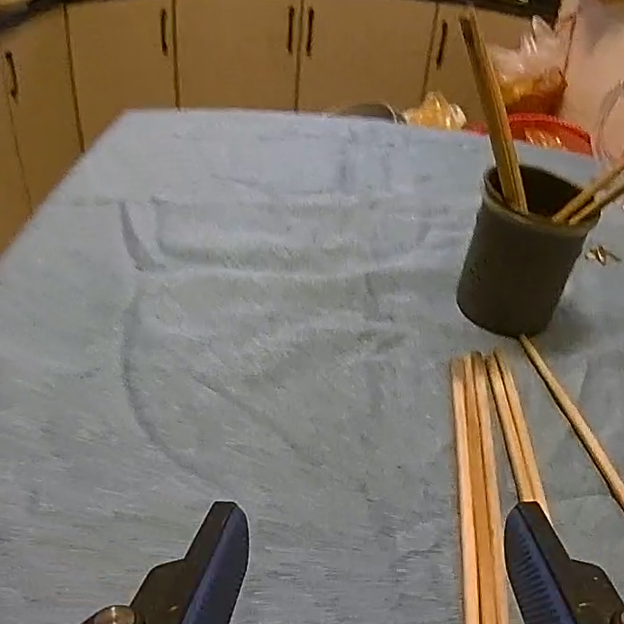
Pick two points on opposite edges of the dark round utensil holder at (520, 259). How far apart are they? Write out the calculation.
True size ≈ 7.0 cm
Edge pixels: (471, 239), (575, 265)
Apparent size = √((575 − 471)² + (265 − 239)²) = 107 px
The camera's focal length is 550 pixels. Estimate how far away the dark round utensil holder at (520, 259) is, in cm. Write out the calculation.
Distance = focal length × true size ÷ apparent size = 550 × 7.0 ÷ 107 = 36.0 cm
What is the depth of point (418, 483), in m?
0.29
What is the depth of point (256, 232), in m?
0.42
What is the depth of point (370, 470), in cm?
29.1
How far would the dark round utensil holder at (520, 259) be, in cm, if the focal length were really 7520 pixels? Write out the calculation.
Distance = focal length × true size ÷ apparent size = 7520 × 7.0 ÷ 107 = 492.0 cm
